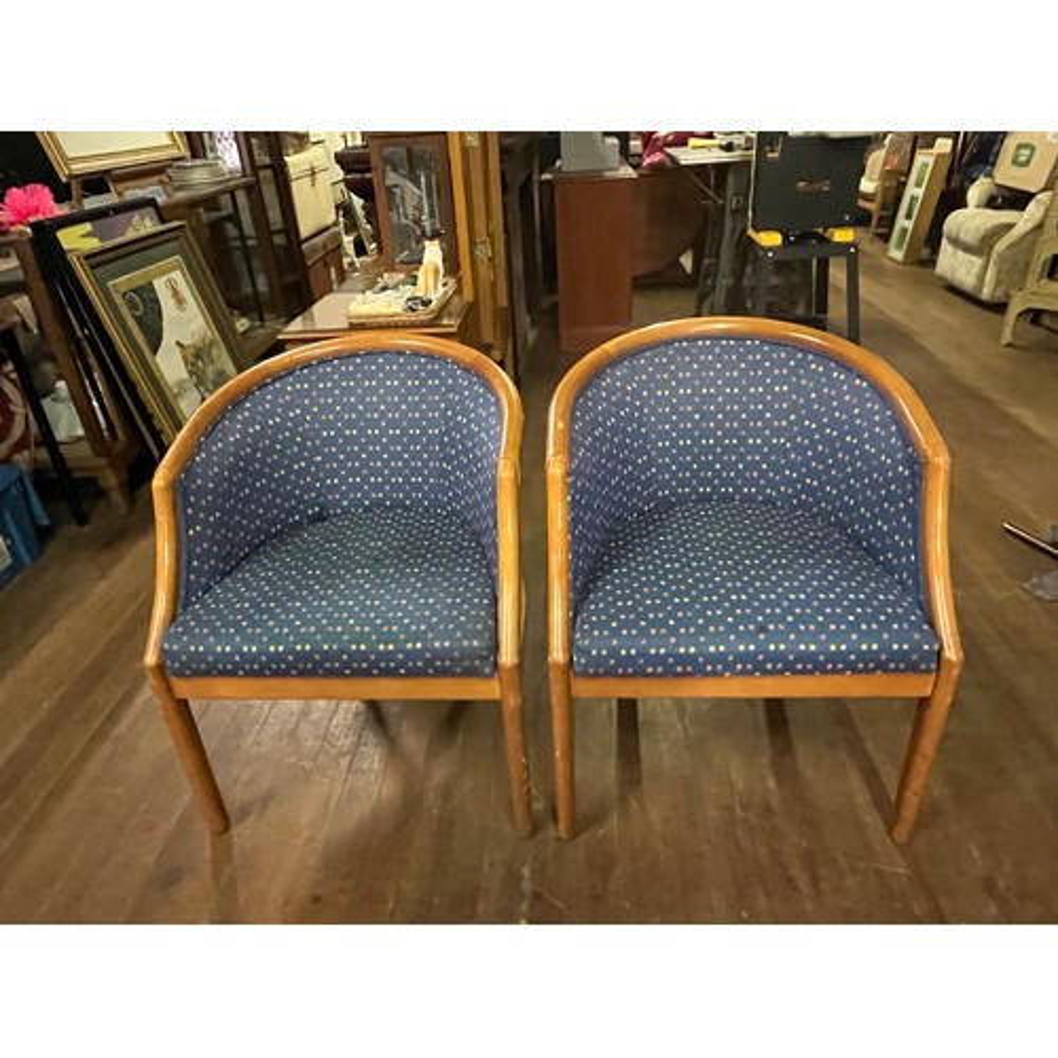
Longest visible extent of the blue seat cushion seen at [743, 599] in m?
About 0.47m
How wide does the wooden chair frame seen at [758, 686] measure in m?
About 0.70m
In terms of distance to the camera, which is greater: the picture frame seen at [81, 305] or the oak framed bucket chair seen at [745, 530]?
The picture frame
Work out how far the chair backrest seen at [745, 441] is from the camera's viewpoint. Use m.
About 1.74m
